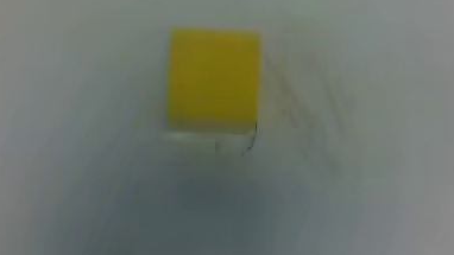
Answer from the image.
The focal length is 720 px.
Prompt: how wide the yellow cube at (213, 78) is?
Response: 4.0 centimetres

